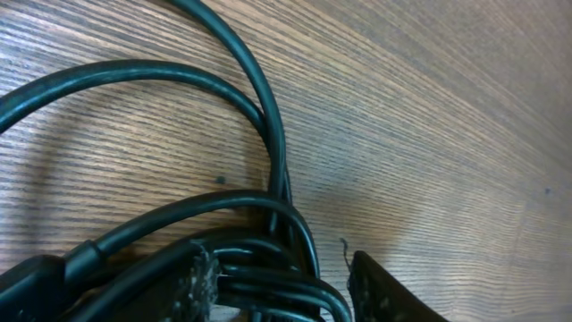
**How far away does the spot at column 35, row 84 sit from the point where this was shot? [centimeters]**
approx. 7.2 cm

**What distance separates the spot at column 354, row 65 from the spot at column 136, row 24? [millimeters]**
approx. 90 mm

